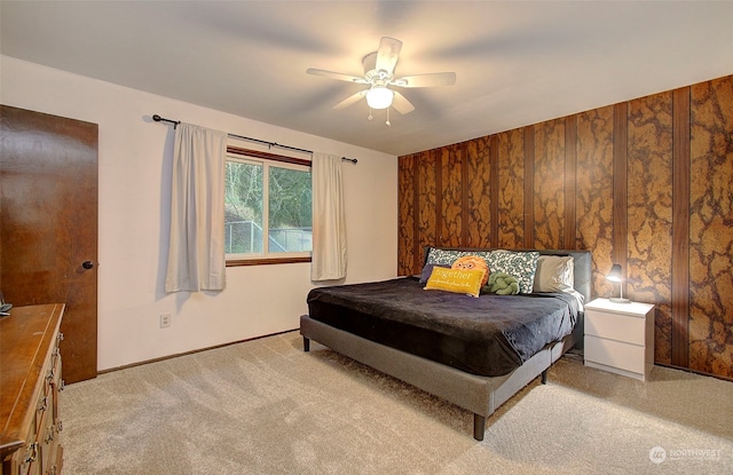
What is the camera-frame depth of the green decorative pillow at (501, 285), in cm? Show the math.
Edge pixels: (484, 286), (519, 292)
Real size across the view ≈ 34.9 cm
Size in the image = √((519 − 484)² + (292 − 286)²) = 36 px
Focal length ≈ 320 px
Depth = focal length × real size ÷ size in the image = 320 × 34.9 ÷ 36 = 310.2 cm
